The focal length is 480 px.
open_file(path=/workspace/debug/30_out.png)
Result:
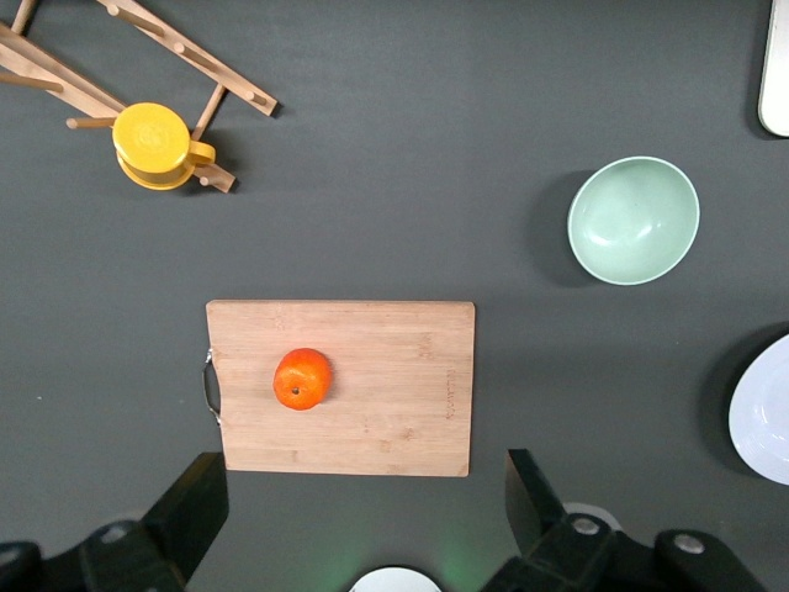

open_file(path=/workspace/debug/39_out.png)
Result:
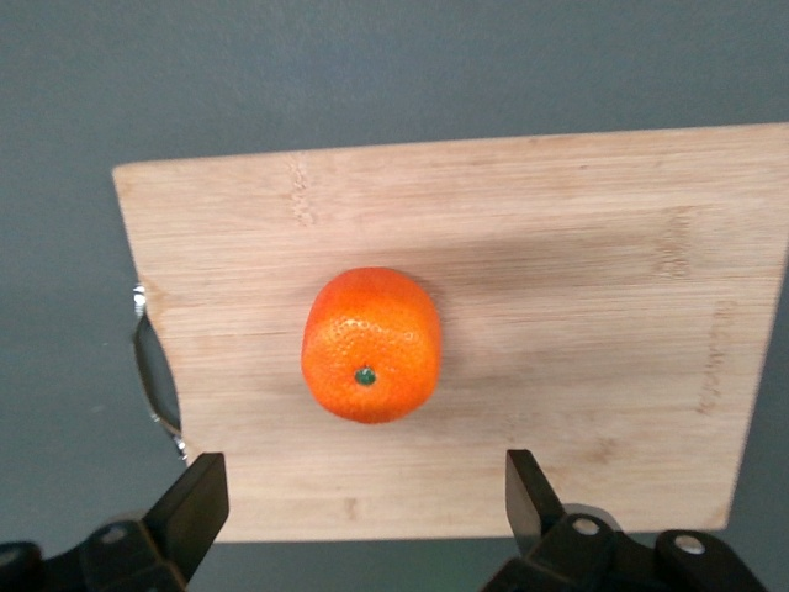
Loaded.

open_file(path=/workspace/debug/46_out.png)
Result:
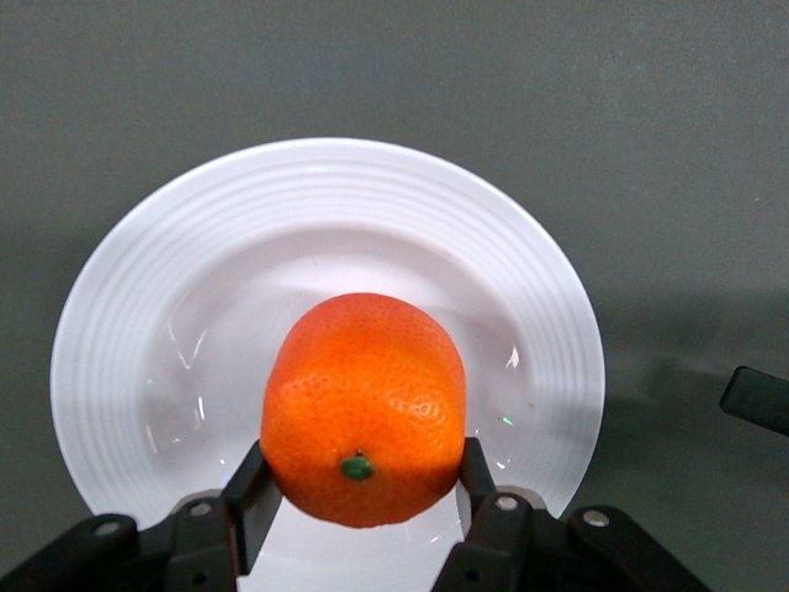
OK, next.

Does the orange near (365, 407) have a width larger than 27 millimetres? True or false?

True

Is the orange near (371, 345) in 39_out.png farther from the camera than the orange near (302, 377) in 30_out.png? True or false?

False

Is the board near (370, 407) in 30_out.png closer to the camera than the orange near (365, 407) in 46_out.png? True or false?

False

